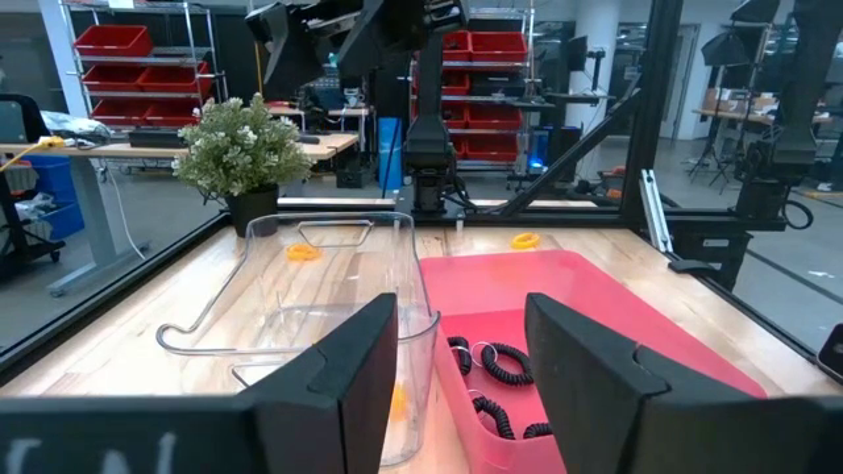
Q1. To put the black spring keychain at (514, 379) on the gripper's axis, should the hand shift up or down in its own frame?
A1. You'd move down.

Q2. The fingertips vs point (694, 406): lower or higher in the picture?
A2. The fingertips are higher in the picture.

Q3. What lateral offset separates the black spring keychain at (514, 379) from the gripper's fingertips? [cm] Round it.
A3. Just about 6 centimeters right.

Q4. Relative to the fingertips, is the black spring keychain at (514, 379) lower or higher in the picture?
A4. In the picture, the black spring keychain at (514, 379) appears lower than the fingertips.

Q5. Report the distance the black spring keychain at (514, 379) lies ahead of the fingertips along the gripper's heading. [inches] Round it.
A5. 8 inches or so.

